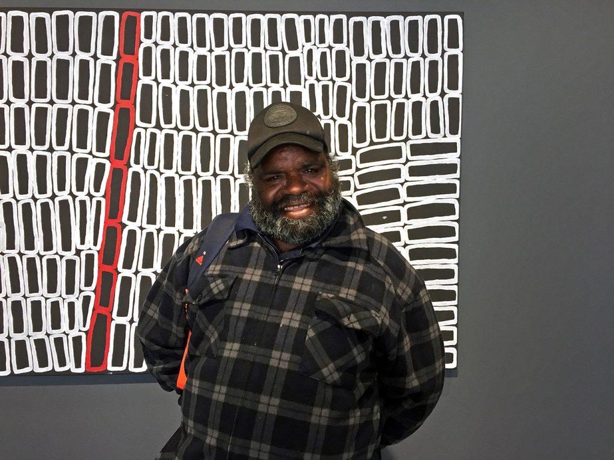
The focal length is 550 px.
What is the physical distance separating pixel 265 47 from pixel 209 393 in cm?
95

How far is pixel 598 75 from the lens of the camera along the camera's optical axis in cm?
165

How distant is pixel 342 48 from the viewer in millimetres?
1571

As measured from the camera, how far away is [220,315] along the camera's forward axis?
3.98ft

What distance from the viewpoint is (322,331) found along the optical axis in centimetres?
115

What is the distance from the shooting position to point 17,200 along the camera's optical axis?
1562 millimetres

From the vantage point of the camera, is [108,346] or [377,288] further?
[108,346]

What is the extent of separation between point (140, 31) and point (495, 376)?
1472mm

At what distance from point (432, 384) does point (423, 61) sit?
0.91 meters

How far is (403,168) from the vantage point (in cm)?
161

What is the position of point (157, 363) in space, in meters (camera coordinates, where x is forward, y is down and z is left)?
(1.39, 0.34, 0.38)

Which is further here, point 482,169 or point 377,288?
point 482,169

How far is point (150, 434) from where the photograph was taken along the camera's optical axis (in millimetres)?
1682

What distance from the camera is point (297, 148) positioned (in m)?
1.21

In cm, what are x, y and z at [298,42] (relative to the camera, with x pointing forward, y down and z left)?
(156, -53, 2)

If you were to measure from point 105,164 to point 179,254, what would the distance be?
1.37ft

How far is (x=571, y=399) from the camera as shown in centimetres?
174

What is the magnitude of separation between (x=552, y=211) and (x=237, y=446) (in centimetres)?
116

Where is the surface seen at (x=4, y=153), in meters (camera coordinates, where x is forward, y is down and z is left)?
(1.55, -0.22, 0.85)

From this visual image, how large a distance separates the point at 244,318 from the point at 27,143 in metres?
0.87

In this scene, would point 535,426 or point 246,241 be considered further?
point 535,426
